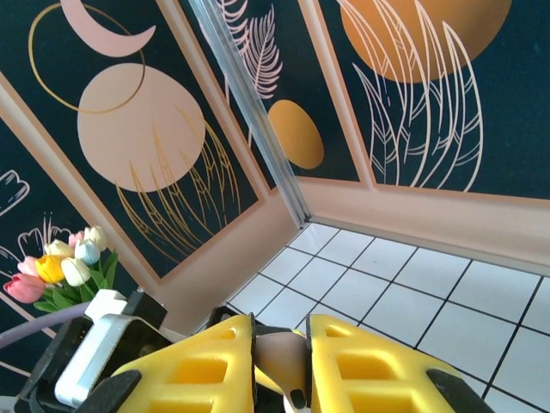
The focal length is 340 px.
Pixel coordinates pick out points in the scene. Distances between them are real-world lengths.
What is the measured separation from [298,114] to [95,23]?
1.374 feet

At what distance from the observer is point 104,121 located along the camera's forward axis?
641 millimetres

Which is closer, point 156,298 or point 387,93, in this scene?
point 387,93

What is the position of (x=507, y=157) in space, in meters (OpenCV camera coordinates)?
(0.330, -0.074, 0.477)

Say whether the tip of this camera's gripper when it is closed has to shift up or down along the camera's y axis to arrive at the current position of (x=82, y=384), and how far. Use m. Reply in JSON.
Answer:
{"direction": "down", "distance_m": 0.039}

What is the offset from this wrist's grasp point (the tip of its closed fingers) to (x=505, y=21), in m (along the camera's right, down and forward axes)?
(0.263, -0.251, 0.294)

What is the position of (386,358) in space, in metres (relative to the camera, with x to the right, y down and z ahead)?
(0.022, 0.030, 0.068)

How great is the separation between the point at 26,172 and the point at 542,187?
0.81 metres

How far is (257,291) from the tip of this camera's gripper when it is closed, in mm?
678

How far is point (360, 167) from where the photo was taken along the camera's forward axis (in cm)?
70.0

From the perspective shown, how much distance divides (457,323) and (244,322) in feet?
1.71

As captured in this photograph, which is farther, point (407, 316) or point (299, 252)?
point (299, 252)

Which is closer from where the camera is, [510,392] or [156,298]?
[510,392]

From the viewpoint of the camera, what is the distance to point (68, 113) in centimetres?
60.3

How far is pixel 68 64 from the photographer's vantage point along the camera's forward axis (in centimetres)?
59.2

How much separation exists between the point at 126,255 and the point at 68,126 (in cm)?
27.1

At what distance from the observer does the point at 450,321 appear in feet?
1.66

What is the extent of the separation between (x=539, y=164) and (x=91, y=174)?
28.69 inches

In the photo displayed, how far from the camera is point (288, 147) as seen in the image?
0.84 meters

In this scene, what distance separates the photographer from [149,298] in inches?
7.24

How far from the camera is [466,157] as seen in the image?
1.710ft

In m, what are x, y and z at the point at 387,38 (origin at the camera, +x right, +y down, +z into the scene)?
(0.166, -0.253, 0.496)

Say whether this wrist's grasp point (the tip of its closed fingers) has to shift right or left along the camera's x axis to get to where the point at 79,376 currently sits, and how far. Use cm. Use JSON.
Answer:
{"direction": "left", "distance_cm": 8.7}

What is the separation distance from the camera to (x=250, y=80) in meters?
0.78

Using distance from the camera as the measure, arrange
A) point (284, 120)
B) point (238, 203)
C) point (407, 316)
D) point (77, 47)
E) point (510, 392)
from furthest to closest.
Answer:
point (238, 203), point (284, 120), point (77, 47), point (407, 316), point (510, 392)

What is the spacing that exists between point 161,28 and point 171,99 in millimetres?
136

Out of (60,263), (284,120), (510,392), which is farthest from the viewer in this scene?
(284,120)
